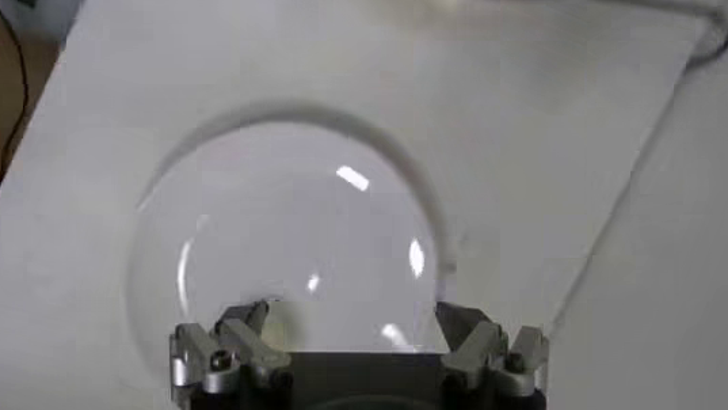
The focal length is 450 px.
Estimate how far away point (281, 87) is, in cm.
44.2
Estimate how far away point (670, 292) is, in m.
0.41
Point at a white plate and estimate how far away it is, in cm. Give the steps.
Pixel: (282, 216)
Edge pixels: (132, 259), (428, 227)
Size in the image = sqrt((428 - 132)^2 + (259 - 227)^2) = 298 px
True size: about 29.0 cm
Distance = focal length * true size / size in the image = 450 * 29.0 / 298 = 43.8 cm
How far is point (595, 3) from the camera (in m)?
0.47
